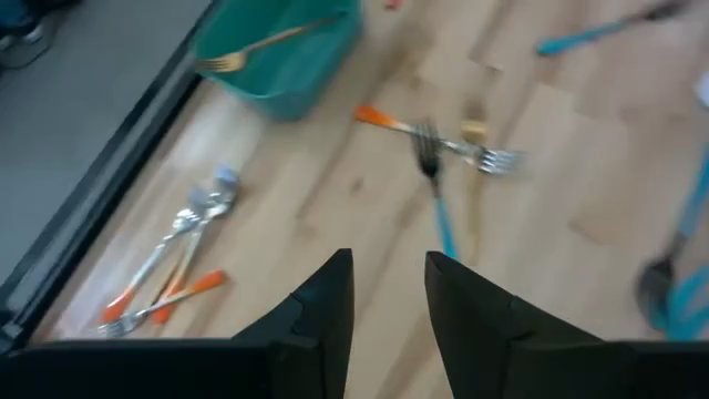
which way must the gold fork at (229, 62) travel sideways to end up centred in the photo? Answer: right
in the photo, which way should the gripper shift sideways to get in line with the teal-handled utensil at (557, 44)? Answer: right
In the direction the gripper is pointing, would moving 23 centimetres take the fingertips beyond the teal-handled utensil at (557, 44)? Return a boolean. Answer: False
